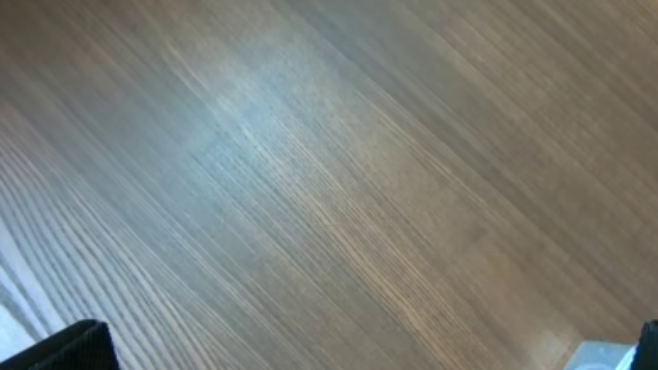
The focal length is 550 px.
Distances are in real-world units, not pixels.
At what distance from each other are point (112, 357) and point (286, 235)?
0.350 metres

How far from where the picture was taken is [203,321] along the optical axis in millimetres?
442

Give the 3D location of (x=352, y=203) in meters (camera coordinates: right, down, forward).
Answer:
(0.021, 0.015, 0.455)

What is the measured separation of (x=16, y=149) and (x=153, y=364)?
0.206 m

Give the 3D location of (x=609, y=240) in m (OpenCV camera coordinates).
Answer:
(0.238, 0.048, 0.447)

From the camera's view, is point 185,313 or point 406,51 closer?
point 185,313

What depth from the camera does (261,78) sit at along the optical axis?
0.474 metres

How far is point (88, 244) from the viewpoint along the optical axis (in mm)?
454

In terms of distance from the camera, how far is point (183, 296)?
0.445 m

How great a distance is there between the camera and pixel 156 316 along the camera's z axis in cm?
44.4

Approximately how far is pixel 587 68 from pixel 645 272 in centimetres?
18.6

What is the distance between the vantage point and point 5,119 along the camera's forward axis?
471 mm

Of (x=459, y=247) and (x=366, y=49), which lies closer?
(x=459, y=247)

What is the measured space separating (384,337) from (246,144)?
0.632 ft

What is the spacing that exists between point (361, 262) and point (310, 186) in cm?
7.5

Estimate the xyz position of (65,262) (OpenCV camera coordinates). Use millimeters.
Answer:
(-204, 60, 452)

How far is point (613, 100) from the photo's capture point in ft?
1.535

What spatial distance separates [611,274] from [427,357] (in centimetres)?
16.9

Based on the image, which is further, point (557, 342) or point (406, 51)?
point (406, 51)

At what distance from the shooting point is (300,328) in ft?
1.443

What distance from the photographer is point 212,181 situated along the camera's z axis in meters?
0.460
